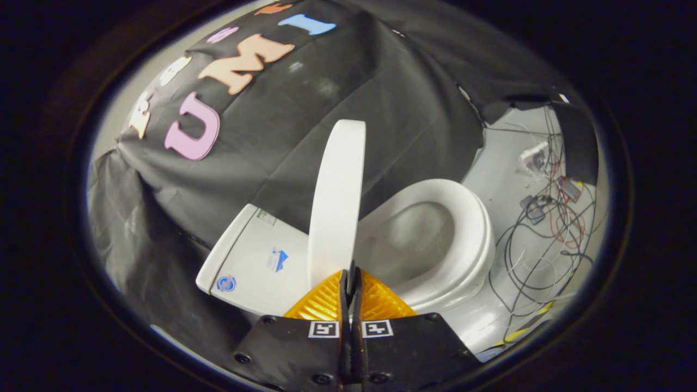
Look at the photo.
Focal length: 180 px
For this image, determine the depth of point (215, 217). About 25.0 inches from the camera.
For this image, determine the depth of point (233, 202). About 25.3 inches from the camera.
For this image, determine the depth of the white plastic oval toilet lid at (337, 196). About 5.1 inches from the camera.
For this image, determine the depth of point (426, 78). About 23.1 inches from the camera.
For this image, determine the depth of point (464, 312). About 15.4 inches from the camera.
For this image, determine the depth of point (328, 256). About 5.1 inches from the camera.
